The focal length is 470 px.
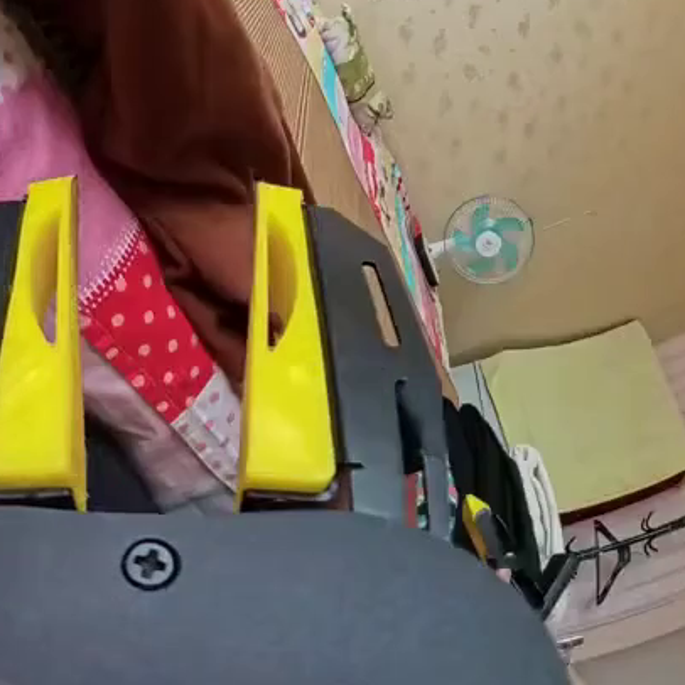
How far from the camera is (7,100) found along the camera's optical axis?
0.673 feet

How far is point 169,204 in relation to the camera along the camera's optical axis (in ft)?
1.030

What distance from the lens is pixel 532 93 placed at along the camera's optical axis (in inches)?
80.03

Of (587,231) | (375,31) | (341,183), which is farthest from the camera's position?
(587,231)

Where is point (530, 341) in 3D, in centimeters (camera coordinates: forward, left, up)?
(327.0, -128.2, -5.1)

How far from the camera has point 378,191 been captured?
5.545 ft

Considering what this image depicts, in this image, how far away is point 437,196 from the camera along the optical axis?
2431mm

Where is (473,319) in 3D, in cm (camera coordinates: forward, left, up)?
(309.3, -83.3, 11.2)

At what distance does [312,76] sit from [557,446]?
2564mm

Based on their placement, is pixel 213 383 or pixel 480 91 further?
pixel 480 91

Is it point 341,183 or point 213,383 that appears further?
point 341,183

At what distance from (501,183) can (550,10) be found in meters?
0.881

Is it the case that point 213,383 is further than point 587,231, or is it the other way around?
point 587,231

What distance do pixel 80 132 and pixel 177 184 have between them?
0.081 meters

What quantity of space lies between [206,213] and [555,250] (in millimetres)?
2784

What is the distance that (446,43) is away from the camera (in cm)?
183.9

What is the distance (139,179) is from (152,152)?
30mm

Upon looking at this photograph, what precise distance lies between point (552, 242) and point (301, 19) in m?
1.986

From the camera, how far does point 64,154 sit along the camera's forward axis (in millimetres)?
251

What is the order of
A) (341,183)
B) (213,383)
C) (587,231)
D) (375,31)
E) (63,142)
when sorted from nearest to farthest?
(63,142)
(213,383)
(341,183)
(375,31)
(587,231)

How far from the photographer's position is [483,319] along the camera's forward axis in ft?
10.165

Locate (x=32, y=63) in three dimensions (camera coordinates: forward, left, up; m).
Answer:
(0.221, 0.195, 0.176)

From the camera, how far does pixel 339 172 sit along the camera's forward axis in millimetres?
1114
